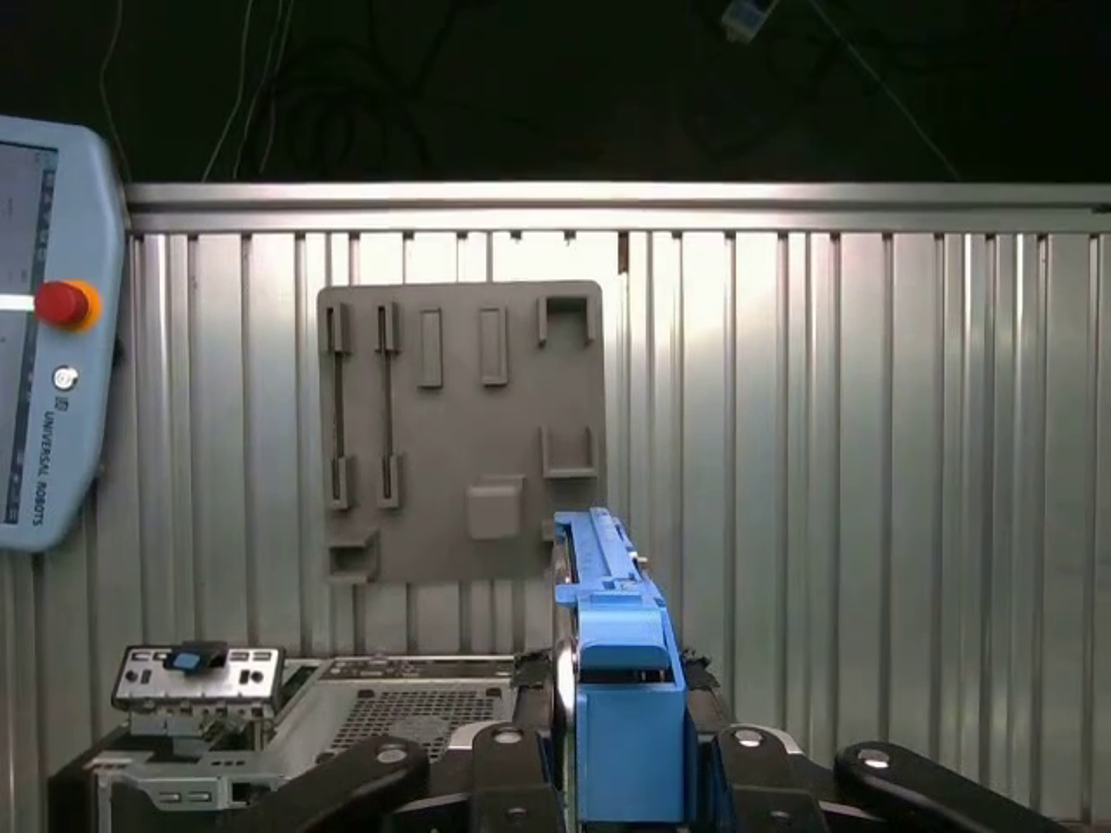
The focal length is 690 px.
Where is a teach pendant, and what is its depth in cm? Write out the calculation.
Location: (44, 332)
Endpoints: (62, 124), (62, 540)
Span in the image = 540 − 124 = 416 px
Physical span ≈ 28.8 cm
Distance from the camera = focal length × physical span ÷ span in the image = 690 × 28.8 ÷ 416 = 47.8 cm
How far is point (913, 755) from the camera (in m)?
0.106
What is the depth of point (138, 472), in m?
0.507
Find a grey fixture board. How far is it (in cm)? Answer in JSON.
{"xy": [460, 436], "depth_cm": 50.2}
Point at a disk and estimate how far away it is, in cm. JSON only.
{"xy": [617, 679], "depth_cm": 13.3}
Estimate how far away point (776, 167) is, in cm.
134.7
